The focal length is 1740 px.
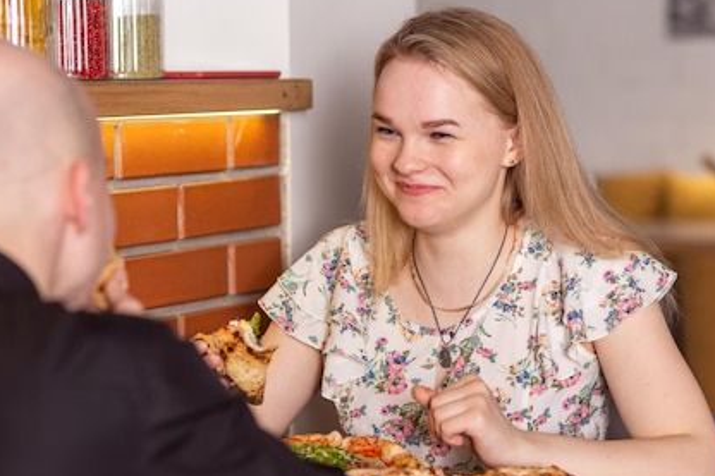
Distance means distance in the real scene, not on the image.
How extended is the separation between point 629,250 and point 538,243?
146 millimetres

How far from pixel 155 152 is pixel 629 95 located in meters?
4.45

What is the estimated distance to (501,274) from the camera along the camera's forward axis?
8.78 feet

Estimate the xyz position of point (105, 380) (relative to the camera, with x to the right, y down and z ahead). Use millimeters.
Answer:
(-185, 105, 1274)

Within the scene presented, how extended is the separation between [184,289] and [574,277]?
0.65 meters

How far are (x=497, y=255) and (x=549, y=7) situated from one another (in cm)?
453

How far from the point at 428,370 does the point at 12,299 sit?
1.43 metres

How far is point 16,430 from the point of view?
124cm

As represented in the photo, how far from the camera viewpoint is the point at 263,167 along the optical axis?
3.01m

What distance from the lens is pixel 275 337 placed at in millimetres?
2825

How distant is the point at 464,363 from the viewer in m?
2.65

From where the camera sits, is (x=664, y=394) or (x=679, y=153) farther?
(x=679, y=153)

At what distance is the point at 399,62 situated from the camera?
2629 mm

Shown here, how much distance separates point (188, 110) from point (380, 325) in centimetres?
45

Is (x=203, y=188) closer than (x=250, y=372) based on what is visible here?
No

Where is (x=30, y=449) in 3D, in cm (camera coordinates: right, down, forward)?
(-23, 15, 124)

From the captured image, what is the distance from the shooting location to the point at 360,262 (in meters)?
2.80

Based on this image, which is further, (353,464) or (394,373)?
(394,373)

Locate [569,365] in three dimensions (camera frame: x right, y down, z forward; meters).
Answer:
(0.32, 0.19, 2.59)

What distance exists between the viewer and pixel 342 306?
2.77 meters

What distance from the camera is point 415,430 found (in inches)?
106

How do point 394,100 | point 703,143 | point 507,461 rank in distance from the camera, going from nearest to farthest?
1. point 507,461
2. point 394,100
3. point 703,143

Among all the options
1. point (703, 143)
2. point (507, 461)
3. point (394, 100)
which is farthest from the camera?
point (703, 143)
